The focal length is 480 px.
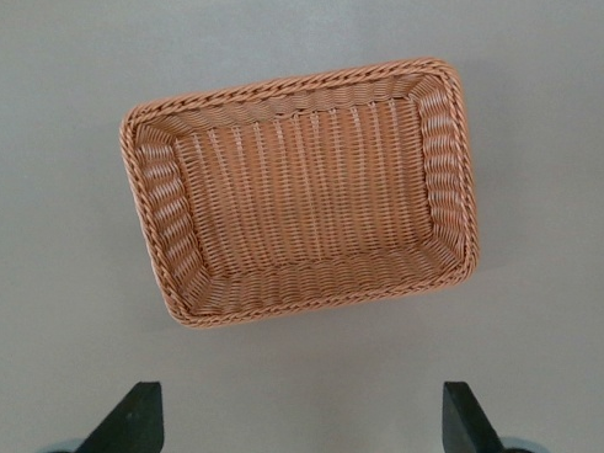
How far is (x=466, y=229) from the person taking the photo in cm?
49.1

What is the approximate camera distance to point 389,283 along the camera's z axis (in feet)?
1.70

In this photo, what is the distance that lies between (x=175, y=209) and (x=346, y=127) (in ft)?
0.68

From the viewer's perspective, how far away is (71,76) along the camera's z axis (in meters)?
0.52

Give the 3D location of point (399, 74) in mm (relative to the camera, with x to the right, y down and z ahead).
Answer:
(96, -149, 458)

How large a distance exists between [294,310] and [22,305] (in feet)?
1.09

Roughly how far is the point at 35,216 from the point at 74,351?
17.3cm

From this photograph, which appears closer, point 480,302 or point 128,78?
point 128,78

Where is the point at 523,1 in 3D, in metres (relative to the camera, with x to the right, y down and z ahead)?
(0.241, -0.245, 0.495)

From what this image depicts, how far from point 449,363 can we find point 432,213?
20.4cm

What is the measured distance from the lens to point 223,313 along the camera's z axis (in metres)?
0.53

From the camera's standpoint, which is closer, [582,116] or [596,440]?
[582,116]

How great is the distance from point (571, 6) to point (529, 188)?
20.6cm

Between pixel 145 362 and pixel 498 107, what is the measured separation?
1.714 feet

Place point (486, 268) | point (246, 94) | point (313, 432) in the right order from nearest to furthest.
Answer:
point (246, 94) → point (486, 268) → point (313, 432)

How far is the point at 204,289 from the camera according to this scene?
21.88 inches

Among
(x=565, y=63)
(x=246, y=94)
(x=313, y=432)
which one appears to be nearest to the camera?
(x=246, y=94)

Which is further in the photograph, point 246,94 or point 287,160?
point 287,160

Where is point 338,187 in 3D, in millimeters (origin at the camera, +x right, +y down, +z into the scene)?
(43, -44, 544)

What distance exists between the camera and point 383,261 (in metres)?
0.55

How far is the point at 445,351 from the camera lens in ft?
1.97

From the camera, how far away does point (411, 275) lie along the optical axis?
523 millimetres

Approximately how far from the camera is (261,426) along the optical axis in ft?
2.07
